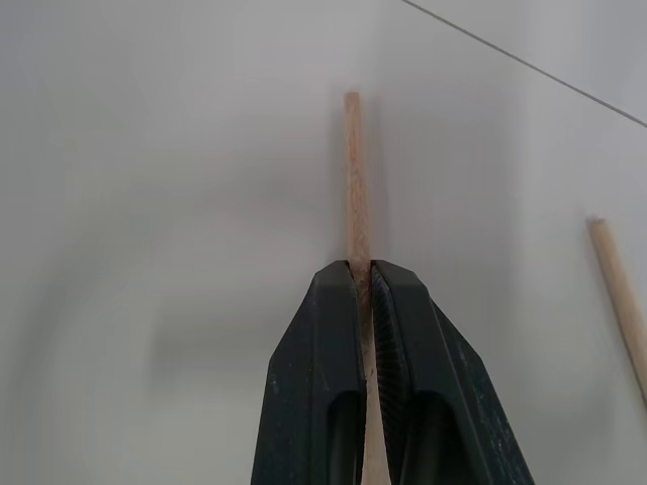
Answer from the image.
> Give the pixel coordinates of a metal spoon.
metal spoon not found
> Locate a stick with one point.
(353, 172)
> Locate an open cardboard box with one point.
not in frame
